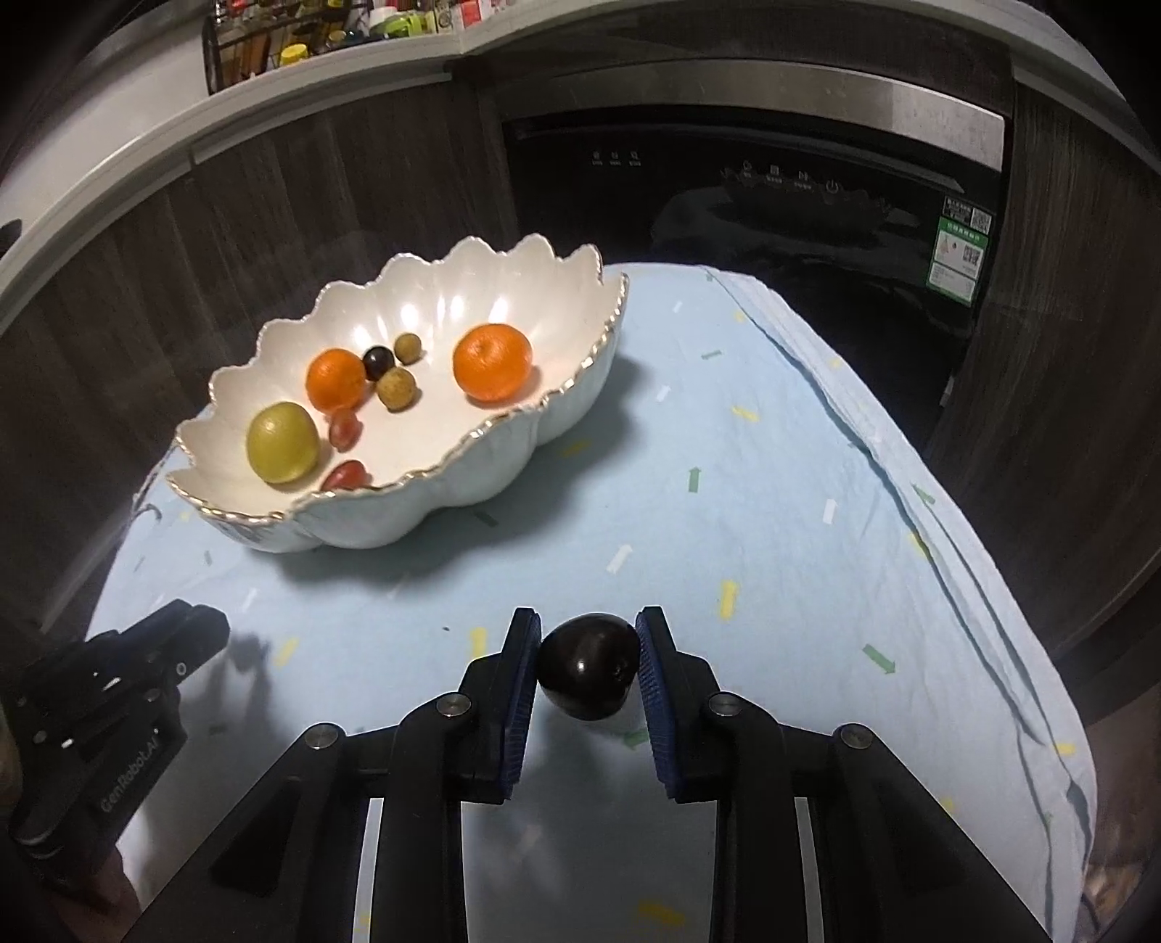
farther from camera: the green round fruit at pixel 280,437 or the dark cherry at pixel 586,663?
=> The green round fruit lies farther out.
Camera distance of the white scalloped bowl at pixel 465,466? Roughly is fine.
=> Roughly 15 centimeters.
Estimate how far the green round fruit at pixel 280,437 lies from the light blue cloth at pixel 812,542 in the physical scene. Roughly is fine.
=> About 27 centimeters.
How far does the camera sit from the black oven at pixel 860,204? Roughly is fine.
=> It's about 26 centimeters away.
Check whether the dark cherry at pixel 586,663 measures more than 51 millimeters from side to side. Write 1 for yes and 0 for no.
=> 0
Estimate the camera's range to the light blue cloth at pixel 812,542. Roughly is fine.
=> Estimated at 17 centimeters.
